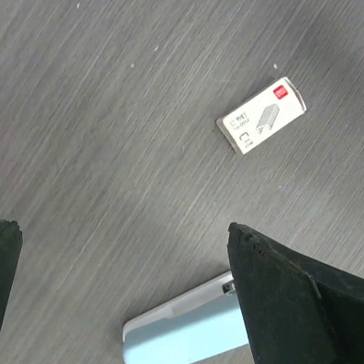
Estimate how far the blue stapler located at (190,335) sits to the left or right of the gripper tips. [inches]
right 1.6

